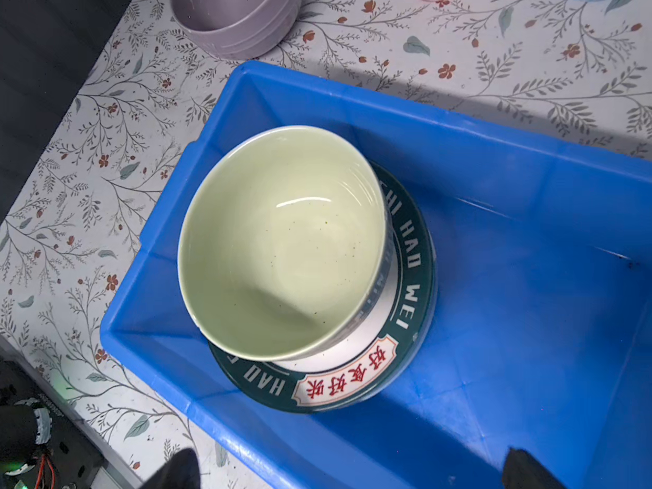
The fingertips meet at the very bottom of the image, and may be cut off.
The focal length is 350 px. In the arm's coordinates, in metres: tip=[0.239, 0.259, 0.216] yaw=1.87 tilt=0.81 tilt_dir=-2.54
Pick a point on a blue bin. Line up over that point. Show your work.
Blue bin: pixel (615, 264)
Spot straight below the gripper: (424, 413)
Offset right in the image ≈ 0.145 m
Offset up in the image ≈ 0.098 m
Image right, in the arm's axes = (cos(yaw), sin(yaw)) = (cos(1.87), sin(1.87)) = (-0.295, 0.956)
Image up, in the arm's axes = (-sin(yaw), cos(yaw)) = (-0.956, -0.295)
Move = offset right × image right + offset up × image up = 0.145 × (-0.295, 0.956) + 0.098 × (-0.956, -0.295) = (-0.136, 0.110) m
Goal = tip + move = (0.239, 0.259) + (-0.136, 0.110) = (0.103, 0.369) m
Distance to move = √((-0.136)² + 0.110²) = 0.175 m
Lined up already (within 0.02 m)? 0.175 ≥ 0.02, so no
